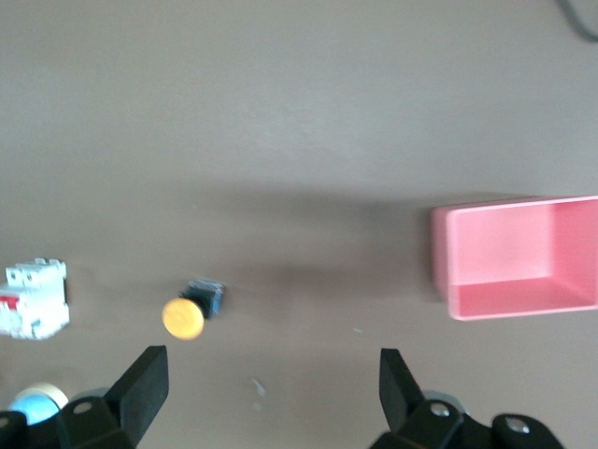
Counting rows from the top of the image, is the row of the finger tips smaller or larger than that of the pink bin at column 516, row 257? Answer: larger
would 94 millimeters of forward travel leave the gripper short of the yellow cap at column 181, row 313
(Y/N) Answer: Y
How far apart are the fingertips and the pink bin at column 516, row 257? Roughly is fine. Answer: 352 millimeters
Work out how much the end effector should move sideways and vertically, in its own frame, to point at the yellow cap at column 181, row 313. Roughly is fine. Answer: 102 millimeters to the left and 45 millimeters down
